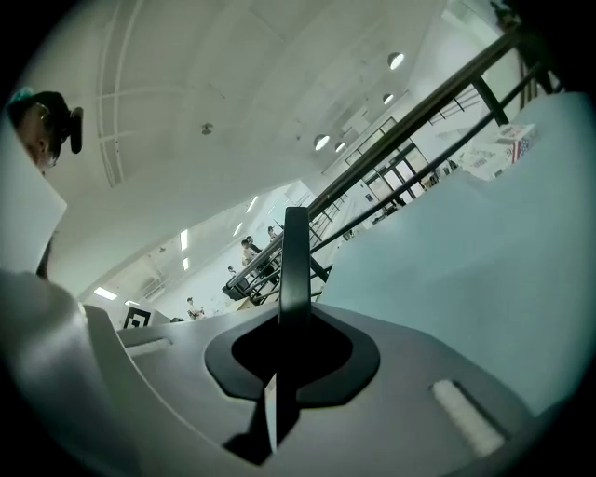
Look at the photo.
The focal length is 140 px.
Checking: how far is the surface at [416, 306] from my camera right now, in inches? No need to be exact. 7 inches
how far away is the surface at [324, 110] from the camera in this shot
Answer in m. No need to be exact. 3.70 metres
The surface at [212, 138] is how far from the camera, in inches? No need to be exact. 88 inches
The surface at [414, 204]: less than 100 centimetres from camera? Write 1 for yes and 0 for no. 1
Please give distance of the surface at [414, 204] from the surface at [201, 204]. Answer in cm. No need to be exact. 289 centimetres
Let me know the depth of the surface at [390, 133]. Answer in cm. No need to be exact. 44 centimetres
